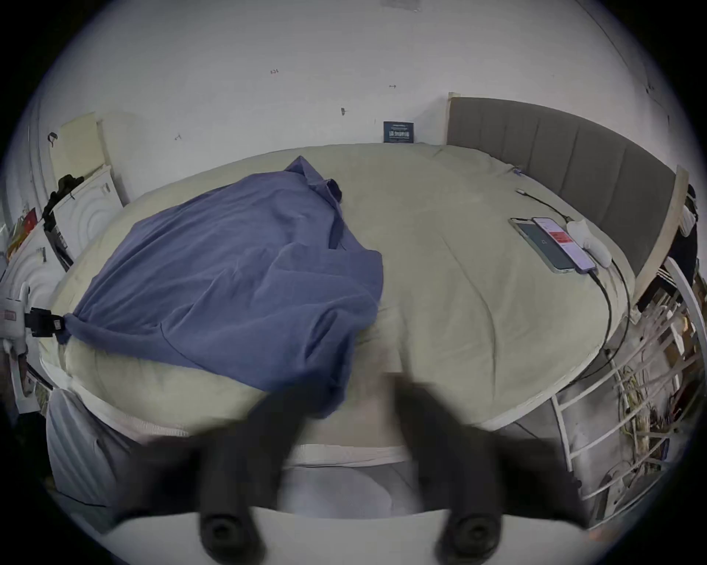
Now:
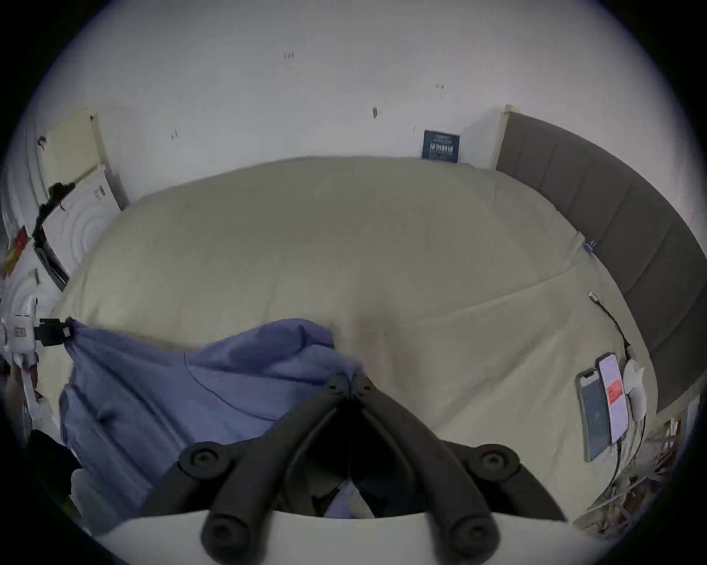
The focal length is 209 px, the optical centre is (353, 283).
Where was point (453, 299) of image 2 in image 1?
[393, 183]
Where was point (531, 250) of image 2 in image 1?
[460, 170]
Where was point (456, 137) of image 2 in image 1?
[411, 124]
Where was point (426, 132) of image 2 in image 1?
[385, 123]
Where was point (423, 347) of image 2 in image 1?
[373, 196]
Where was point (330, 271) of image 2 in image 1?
hidden
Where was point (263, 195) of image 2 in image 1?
[261, 166]
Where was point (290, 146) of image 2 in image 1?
[276, 142]
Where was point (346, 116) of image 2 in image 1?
[320, 115]
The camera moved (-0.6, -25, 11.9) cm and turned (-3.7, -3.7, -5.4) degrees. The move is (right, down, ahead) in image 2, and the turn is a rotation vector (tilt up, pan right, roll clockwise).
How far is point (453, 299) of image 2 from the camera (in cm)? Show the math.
In image 1: (393, 183)
Lens distortion: too large to triangulate
Estimated depth ≈ 26.6 cm
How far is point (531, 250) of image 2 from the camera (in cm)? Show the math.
In image 1: (460, 170)
Lens distortion: too large to triangulate
Estimated depth ≈ 32.9 cm
